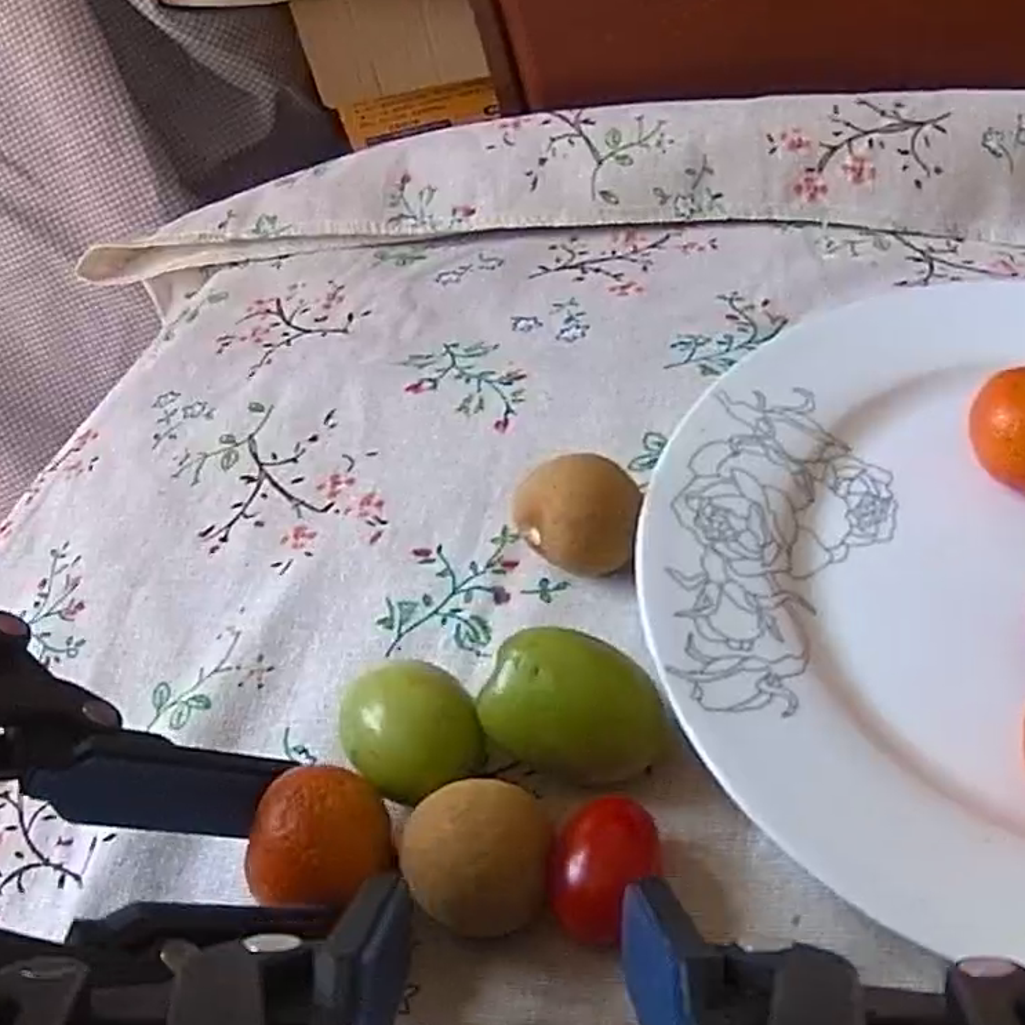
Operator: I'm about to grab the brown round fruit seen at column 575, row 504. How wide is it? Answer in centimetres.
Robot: around 2.9 cm
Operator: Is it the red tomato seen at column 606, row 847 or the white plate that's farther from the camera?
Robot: the white plate
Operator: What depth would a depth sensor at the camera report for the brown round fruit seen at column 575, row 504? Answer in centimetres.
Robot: around 22.5 cm
